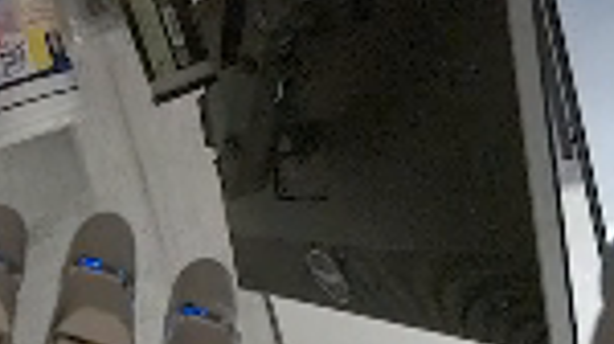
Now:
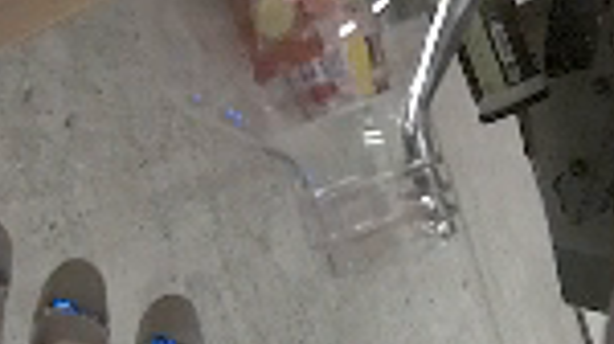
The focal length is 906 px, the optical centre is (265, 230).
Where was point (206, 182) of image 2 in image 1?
out of view
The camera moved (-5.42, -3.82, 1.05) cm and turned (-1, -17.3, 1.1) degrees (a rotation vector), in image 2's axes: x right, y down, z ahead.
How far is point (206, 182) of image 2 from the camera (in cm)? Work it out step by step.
In image 1: out of view, so can't triangulate
Estimated depth ≈ 76.4 cm
